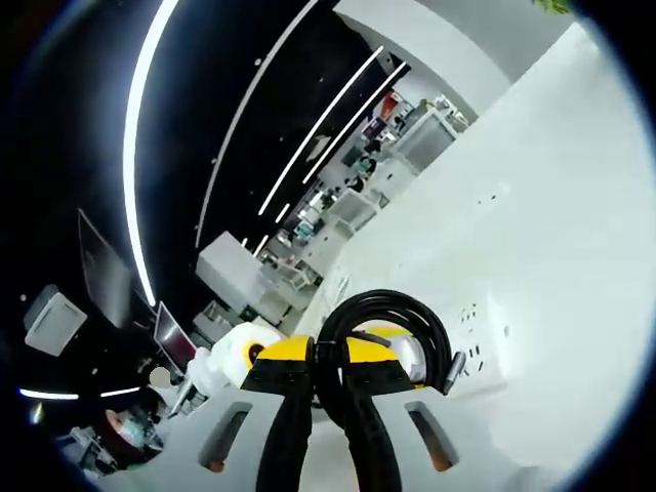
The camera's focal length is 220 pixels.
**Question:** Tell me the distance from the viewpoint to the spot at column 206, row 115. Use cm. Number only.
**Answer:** 201.5

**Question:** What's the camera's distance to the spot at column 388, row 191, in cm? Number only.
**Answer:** 215.0

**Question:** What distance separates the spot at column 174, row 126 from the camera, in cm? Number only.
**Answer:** 174.5

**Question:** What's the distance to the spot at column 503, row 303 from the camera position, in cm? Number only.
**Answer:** 15.6

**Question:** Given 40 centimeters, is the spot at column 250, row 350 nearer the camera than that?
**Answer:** yep

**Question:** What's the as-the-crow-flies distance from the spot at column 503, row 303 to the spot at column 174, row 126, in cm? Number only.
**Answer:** 286.1

